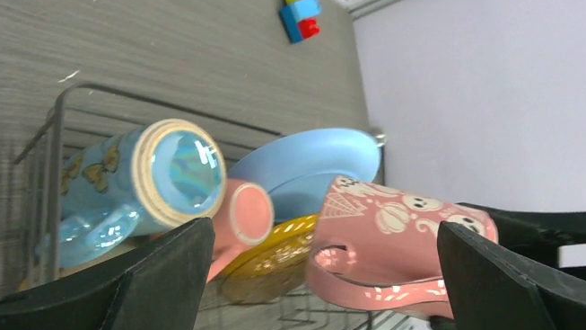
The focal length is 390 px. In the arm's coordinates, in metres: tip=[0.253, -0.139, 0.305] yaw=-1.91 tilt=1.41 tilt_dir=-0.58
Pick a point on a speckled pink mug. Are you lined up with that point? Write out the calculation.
Speckled pink mug: pixel (373, 269)
Spot straight below the gripper: (7, 283)
Error right in the picture ≈ 0.106 m
Error up in the picture ≈ 0.001 m
Picture right, in the arm's axes = (cos(yaw), sin(yaw)) = (cos(-1.91), sin(-1.91)) = (-0.333, -0.943)
Picture up, in the arm's axes = (-sin(yaw), cos(yaw)) = (0.943, -0.333)
Move = error right × picture right + error up × picture up = 0.106 × (-0.333, -0.943) + 0.001 × (0.943, -0.333) = (-0.034, -0.100) m
Target = tip + move = (0.253, -0.139) + (-0.034, -0.100) = (0.219, -0.239) m
Distance to move = √((-0.034)² + (-0.100)²) = 0.106 m
Lined up (within 0.02 m)? 0.106 ≥ 0.02, so no
